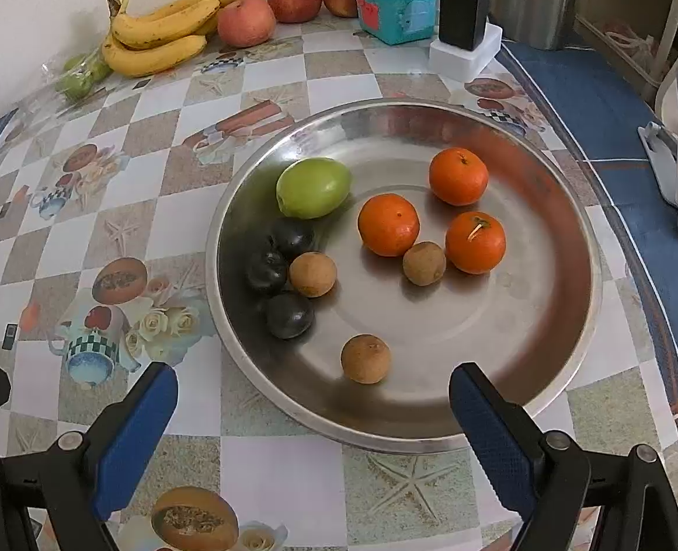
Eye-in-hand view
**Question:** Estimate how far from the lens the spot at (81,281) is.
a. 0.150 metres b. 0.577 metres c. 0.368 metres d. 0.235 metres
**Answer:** d

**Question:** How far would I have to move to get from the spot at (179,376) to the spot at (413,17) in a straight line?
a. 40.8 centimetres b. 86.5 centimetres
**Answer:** a

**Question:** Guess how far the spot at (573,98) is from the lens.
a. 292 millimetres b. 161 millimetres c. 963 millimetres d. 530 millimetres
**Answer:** a

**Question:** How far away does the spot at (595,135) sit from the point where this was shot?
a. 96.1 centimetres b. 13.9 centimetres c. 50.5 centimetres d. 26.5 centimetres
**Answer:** d

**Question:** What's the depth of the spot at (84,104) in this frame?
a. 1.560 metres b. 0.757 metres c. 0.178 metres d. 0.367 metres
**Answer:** d

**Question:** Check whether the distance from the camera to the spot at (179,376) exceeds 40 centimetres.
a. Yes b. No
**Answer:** b

